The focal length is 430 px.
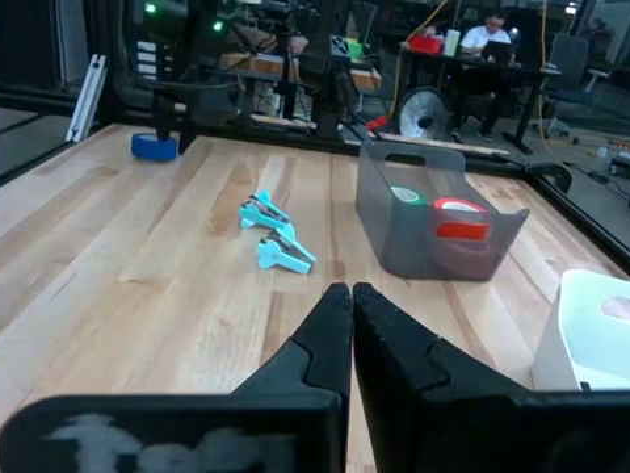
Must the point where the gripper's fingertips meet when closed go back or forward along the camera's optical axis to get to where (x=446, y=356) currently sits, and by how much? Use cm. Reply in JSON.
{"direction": "back", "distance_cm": 4.2}

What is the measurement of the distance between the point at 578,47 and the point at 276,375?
423.8 cm

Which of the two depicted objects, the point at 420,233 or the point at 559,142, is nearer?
the point at 420,233

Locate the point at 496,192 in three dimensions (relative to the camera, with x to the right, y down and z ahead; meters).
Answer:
(0.287, -0.069, 0.671)

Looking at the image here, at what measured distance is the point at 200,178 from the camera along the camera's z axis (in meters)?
0.570

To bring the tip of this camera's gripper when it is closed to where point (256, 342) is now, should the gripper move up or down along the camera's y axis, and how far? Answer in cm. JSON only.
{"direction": "down", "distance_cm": 6.0}

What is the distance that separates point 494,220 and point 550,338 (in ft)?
0.436

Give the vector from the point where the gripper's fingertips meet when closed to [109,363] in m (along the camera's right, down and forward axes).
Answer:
(-0.147, 0.065, 0.174)

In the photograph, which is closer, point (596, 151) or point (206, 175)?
point (206, 175)

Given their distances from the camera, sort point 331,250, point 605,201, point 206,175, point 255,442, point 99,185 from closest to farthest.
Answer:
point 255,442 → point 331,250 → point 99,185 → point 206,175 → point 605,201

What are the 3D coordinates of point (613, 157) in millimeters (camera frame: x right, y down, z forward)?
(2474, -657, 3485)

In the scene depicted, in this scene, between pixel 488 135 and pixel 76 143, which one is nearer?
pixel 76 143

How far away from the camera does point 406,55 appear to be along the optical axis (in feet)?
11.195

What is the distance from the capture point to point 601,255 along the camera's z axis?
20.65 inches

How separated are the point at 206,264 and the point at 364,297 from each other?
321mm

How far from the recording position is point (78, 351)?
0.947ft

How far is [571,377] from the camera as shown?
246mm

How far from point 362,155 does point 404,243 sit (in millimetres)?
151

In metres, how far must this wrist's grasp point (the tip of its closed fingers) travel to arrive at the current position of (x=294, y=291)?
0.274

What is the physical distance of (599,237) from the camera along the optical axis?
1.794 ft

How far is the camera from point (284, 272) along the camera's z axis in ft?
1.320

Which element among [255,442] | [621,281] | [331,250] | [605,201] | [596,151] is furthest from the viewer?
[596,151]

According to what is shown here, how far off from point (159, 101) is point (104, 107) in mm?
190

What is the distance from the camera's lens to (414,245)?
15.81 inches

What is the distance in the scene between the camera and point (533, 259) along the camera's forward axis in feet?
1.609

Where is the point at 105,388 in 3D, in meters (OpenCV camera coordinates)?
(-0.130, 0.094, 0.265)

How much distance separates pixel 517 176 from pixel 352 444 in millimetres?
634
